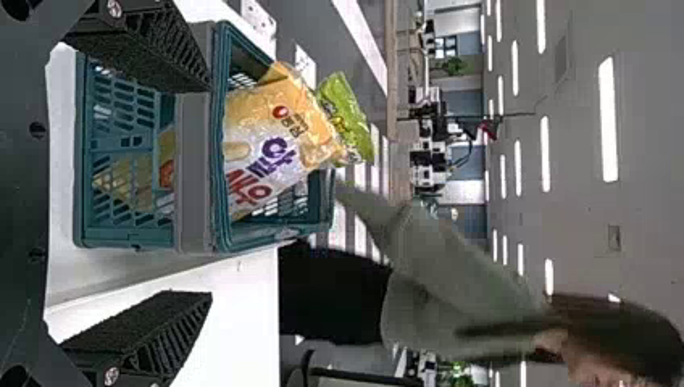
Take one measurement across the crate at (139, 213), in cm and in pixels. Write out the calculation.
True size ≈ 19.3 cm
Edge pixels: (204, 23), (204, 253)
Size in the image = 253 - 23 = 230 px
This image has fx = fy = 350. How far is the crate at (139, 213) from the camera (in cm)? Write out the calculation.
Depth = focal length · true size / size in the image = 350 · 19.3 / 230 = 29.4 cm
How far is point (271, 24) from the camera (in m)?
2.284
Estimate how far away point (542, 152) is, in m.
5.924
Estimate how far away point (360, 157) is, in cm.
50.7
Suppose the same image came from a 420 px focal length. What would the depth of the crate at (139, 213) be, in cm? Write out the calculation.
Depth = focal length · true size / size in the image = 420 · 19.3 / 230 = 35.2 cm
